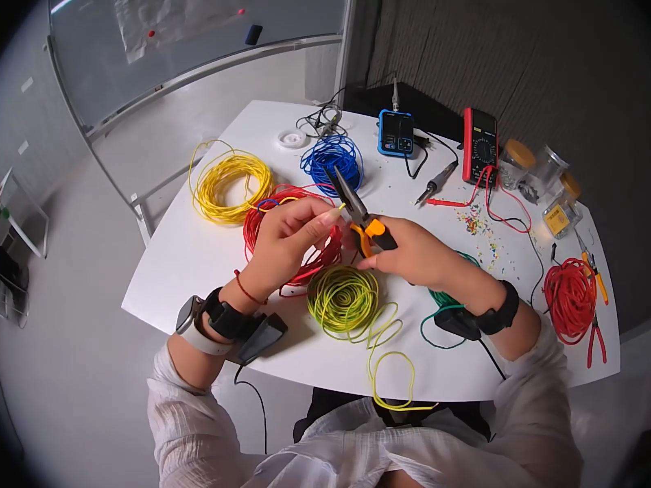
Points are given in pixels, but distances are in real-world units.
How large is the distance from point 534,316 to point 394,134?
42.3 cm

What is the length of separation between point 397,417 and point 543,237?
1.809 feet

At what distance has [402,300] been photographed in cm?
33.9

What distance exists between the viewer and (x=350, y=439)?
23.3 cm

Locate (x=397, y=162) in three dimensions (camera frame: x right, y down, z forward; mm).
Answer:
(147, -169, 481)

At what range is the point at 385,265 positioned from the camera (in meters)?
0.231

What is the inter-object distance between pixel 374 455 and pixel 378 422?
0.187 m

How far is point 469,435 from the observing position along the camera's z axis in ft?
1.019

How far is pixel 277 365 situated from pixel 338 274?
0.471ft

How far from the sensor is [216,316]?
0.774 ft

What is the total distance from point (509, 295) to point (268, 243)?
254mm

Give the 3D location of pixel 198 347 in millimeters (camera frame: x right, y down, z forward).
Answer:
(-139, 112, 229)

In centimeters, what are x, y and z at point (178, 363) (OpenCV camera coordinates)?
(-17.2, 13.7, 22.8)

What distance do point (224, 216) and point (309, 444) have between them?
1.103 ft

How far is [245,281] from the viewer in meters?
0.239

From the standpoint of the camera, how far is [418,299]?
0.338 m

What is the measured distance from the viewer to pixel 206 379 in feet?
0.800

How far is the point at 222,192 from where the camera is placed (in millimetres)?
420

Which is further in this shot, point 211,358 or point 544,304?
point 544,304
